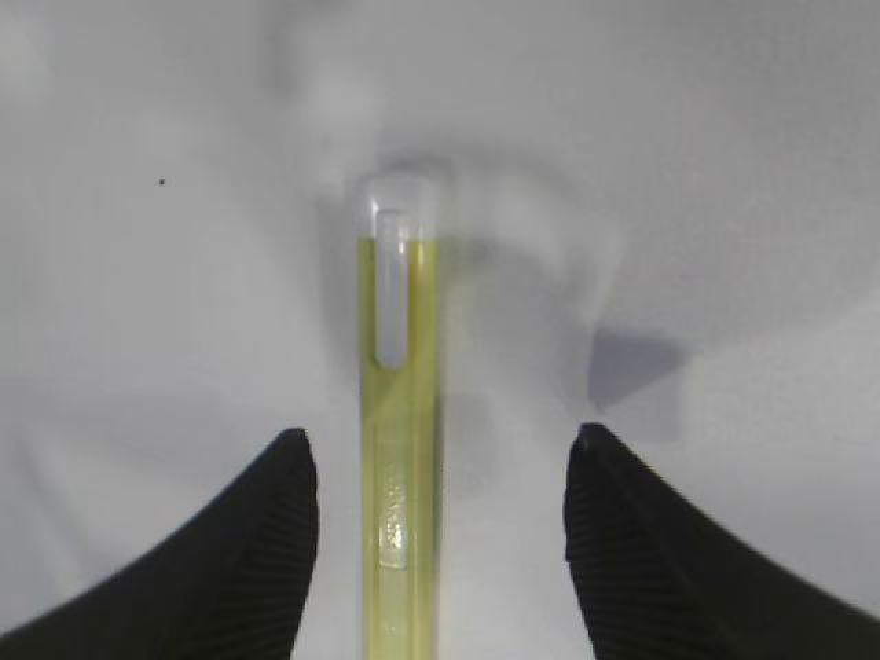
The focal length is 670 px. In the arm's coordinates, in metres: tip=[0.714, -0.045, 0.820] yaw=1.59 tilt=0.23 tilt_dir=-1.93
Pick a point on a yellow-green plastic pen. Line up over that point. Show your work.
Yellow-green plastic pen: at (400, 453)
Going straight down, the gripper lands at: (458, 386)
Error right in the picture: about -0.011 m
Error up in the picture: about -0.014 m
Picture right, in the arm's axes = (cos(yaw), sin(yaw)) = (cos(1.59), sin(1.59)) = (-0.019, 1.000)
Picture up, in the arm's axes = (-sin(yaw), cos(yaw)) = (-1.000, -0.019)
Move = error right * picture right + error up * picture up = -0.011 * (-0.019, 1.000) + (-0.014) * (-1.000, -0.019) = (0.014, -0.011) m
Goal = tip + move = (0.714, -0.045) + (0.014, -0.011) = (0.728, -0.056) m
Distance to move = sqrt(0.014^2 + (-0.011)^2) = 0.018 m
Lined up before the move (within 0.02 m)? 0.018 < 0.02, so yes
